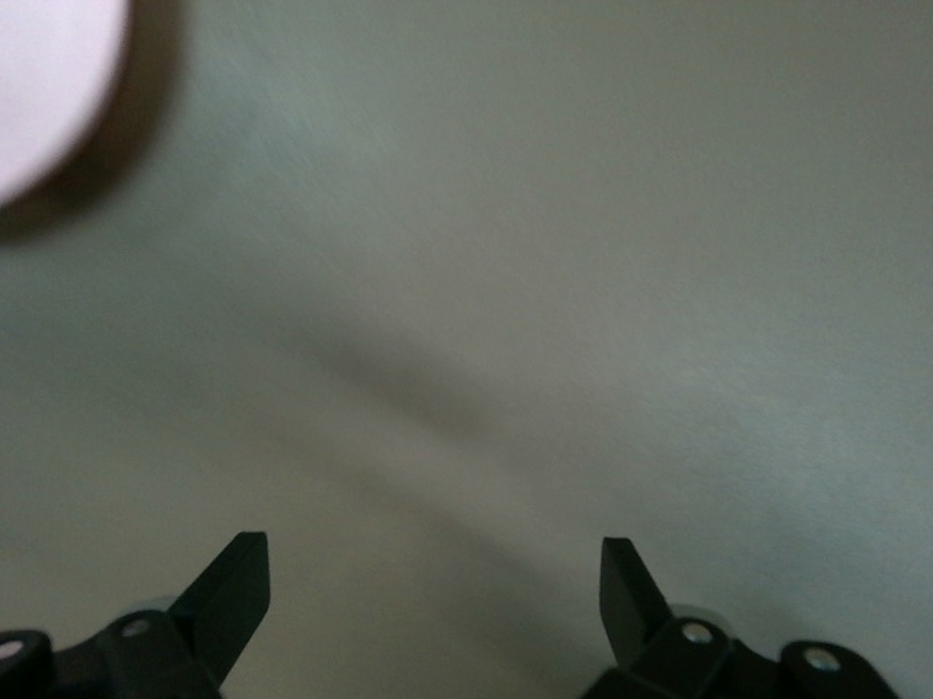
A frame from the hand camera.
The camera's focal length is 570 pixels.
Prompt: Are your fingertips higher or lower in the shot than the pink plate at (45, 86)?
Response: lower

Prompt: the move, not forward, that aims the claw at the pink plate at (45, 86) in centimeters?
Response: left: 16.7, up: 16.8

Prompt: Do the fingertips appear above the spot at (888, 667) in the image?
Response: yes

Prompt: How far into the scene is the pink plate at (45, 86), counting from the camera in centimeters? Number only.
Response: 23.4

